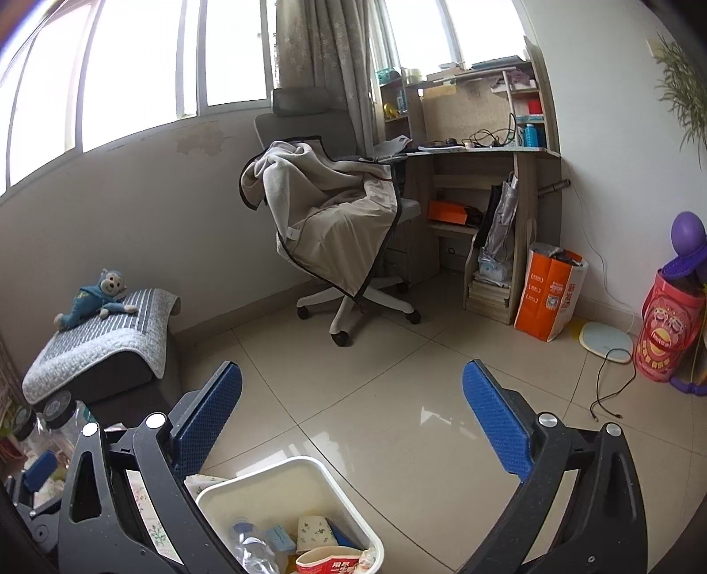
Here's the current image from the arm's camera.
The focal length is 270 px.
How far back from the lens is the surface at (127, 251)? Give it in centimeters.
88.9
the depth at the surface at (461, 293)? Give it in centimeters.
133.8
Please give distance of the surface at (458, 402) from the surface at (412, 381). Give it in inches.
6.7
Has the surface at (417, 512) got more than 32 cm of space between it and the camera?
Yes
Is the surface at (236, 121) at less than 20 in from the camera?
No
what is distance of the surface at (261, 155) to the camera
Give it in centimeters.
97.2
